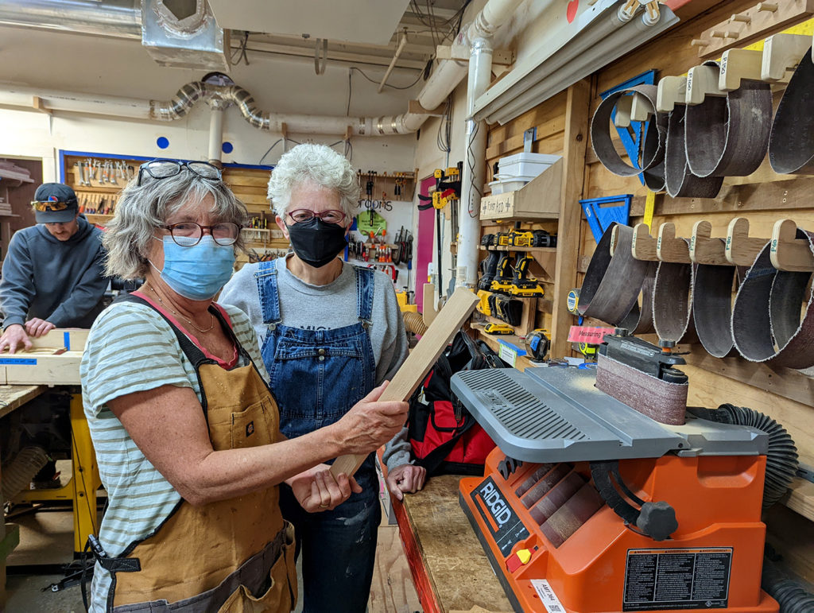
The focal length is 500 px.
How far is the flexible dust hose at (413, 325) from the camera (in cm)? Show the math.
Edge pixels: (405, 326), (427, 326)
Physical size: about 20.9 cm
Size in the image = 427 - 405 = 22 px
Distance from the camera = focal length * physical size / size in the image = 500 * 20.9 / 22 = 475.0 cm
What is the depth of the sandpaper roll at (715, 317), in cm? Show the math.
Edge pixels: (715, 264), (713, 356)
Physical size: about 22.2 cm
Size in the image = sqrt((715 - 713)^2 + (356 - 264)^2) = 92 px
Distance from the camera = focal length * physical size / size in the image = 500 * 22.2 / 92 = 120.7 cm
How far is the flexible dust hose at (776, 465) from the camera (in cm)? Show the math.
Edge pixels: (688, 406), (770, 507)
Physical size: about 24.7 cm
Size in the image = sqrt((770 - 688)^2 + (507 - 406)^2) = 130 px
Distance from the camera = focal length * physical size / size in the image = 500 * 24.7 / 130 = 95.0 cm
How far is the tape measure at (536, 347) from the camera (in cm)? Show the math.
Edge pixels: (538, 329), (538, 362)
Physical size: about 15.3 cm
Size in the image = 362 - 329 = 33 px
Distance from the camera = focal length * physical size / size in the image = 500 * 15.3 / 33 = 231.8 cm
